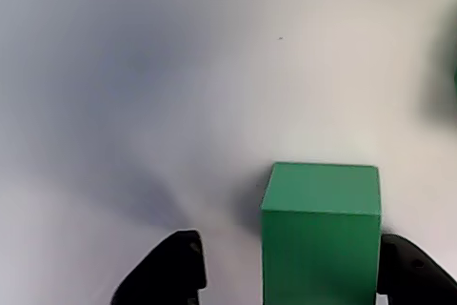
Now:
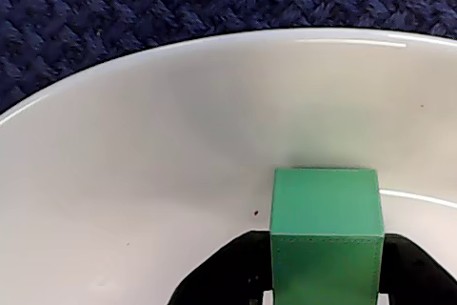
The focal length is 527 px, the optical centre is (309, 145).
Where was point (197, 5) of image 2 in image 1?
out of view
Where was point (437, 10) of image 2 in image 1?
out of view
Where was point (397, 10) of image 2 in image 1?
out of view
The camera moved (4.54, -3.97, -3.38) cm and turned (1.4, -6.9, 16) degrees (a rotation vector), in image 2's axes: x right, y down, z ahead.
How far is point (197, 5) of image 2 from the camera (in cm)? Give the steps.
Match in image 1: out of view, so can't triangulate
Depth by eye ≈ 9.1 cm
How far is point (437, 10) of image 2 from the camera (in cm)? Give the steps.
Match in image 1: out of view, so can't triangulate
Depth by eye ≈ 9.5 cm
